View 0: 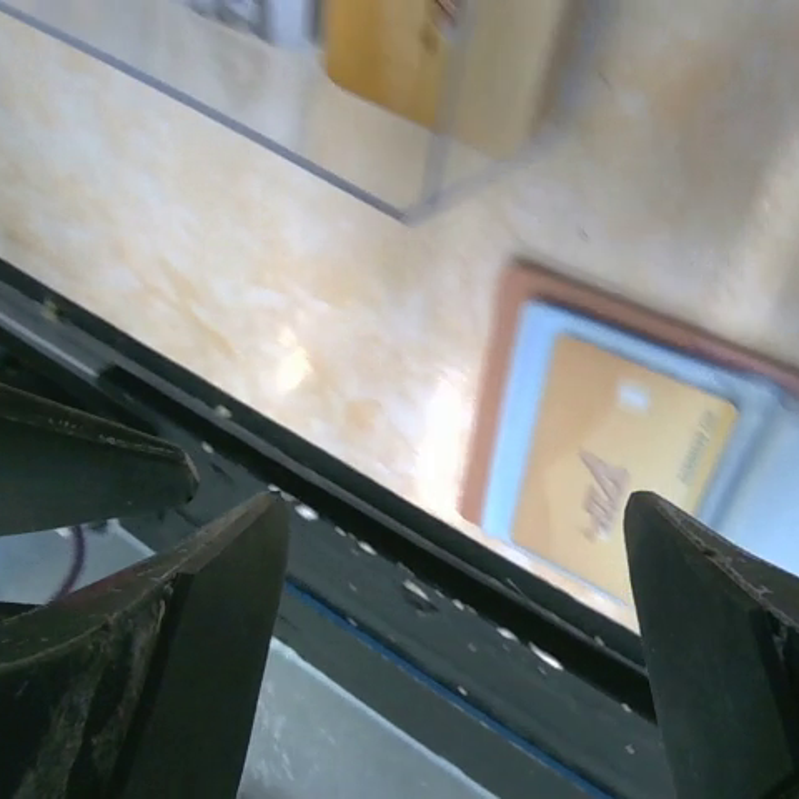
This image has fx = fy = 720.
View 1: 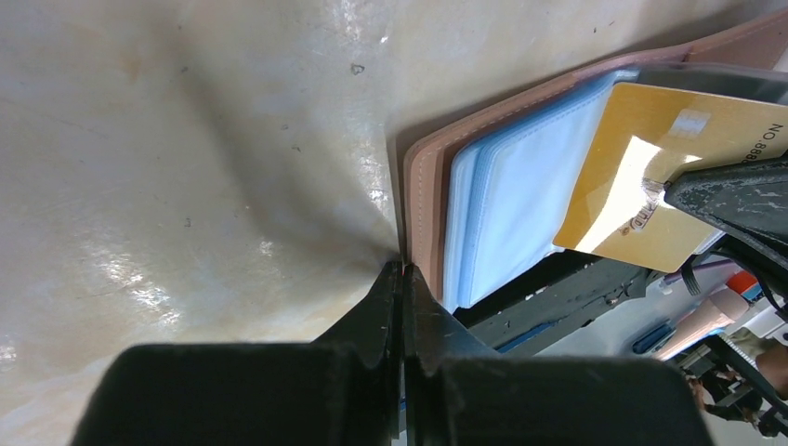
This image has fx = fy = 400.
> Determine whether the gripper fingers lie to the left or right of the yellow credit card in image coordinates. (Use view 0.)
left
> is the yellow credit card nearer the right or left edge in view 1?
right
